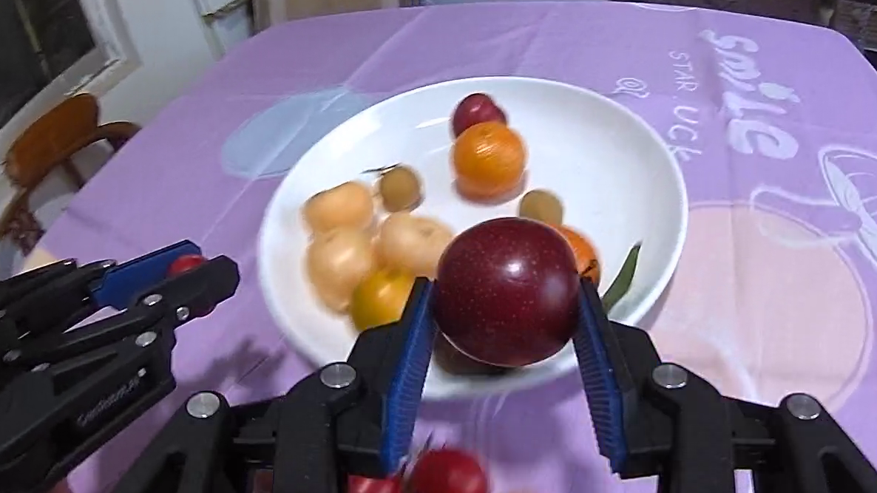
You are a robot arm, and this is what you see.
farther target (the white oval plate at (x=613, y=174), the pale yellow fruit at (x=338, y=260)) ... the white oval plate
the dark red round plum at (x=506, y=287) depth from viewpoint ... 10.8 cm
the dark red round plum at (x=506, y=287) to the white oval plate at (x=613, y=174) dist ... 20.6 cm
